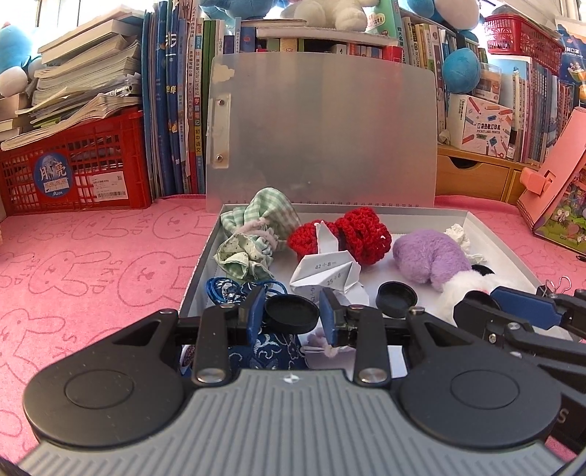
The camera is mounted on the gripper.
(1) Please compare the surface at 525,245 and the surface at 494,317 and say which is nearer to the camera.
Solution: surface at 494,317
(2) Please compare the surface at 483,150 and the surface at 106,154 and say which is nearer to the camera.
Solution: surface at 106,154
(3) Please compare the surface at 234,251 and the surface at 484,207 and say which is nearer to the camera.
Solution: surface at 234,251
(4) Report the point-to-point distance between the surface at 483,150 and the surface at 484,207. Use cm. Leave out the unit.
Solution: 9.8
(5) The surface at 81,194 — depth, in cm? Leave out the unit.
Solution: 32.9
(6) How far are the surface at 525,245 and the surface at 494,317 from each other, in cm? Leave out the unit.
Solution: 30.1
